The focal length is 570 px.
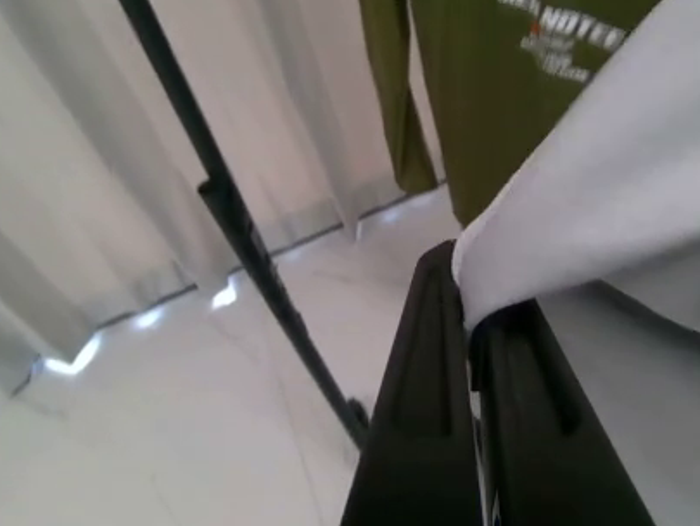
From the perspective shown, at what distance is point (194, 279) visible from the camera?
1.520 metres

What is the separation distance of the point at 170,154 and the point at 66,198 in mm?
246

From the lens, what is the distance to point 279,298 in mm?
671

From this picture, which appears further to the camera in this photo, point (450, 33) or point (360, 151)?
point (360, 151)

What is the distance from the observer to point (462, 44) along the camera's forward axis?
641mm

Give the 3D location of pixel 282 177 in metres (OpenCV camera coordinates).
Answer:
(-0.171, -0.224, 1.520)

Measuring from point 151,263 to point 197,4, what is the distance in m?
0.659

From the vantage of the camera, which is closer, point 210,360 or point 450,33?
point 450,33

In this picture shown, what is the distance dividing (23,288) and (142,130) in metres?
0.481

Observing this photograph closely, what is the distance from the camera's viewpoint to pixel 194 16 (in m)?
1.210

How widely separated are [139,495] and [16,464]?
0.352m

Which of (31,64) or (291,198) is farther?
(291,198)

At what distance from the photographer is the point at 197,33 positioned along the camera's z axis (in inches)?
48.63

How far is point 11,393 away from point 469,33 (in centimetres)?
145.4

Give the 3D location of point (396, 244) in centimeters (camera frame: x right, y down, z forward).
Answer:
(13.3, -4.9, 155.1)

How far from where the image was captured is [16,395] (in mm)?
1513

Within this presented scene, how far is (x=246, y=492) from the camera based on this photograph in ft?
3.792

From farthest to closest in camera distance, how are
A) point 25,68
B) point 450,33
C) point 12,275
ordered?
point 12,275
point 25,68
point 450,33

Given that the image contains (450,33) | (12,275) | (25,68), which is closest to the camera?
(450,33)

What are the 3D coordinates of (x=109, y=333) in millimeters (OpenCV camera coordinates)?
(-638, 190, 1583)

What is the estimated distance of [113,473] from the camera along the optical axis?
1.276 m

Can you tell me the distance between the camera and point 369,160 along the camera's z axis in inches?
61.36

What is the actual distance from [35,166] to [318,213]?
676 millimetres
